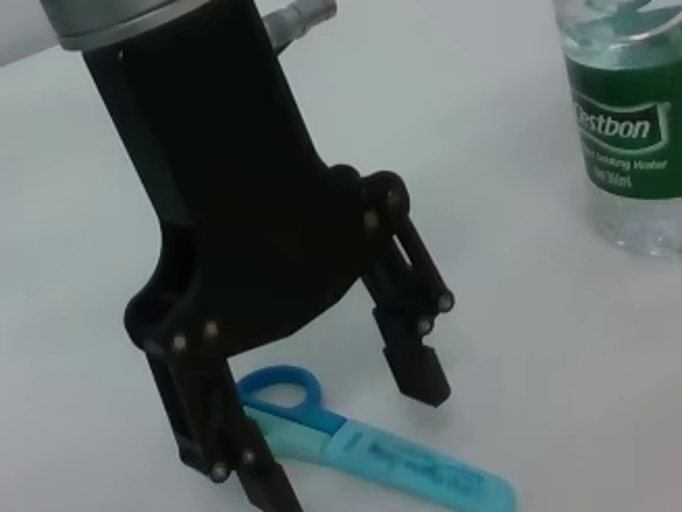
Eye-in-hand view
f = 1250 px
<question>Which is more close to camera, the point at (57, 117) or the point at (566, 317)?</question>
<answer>the point at (566, 317)</answer>
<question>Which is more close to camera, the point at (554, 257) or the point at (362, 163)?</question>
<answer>the point at (554, 257)</answer>
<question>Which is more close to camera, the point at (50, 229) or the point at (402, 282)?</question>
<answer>the point at (402, 282)</answer>
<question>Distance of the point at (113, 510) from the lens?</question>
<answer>442 mm</answer>
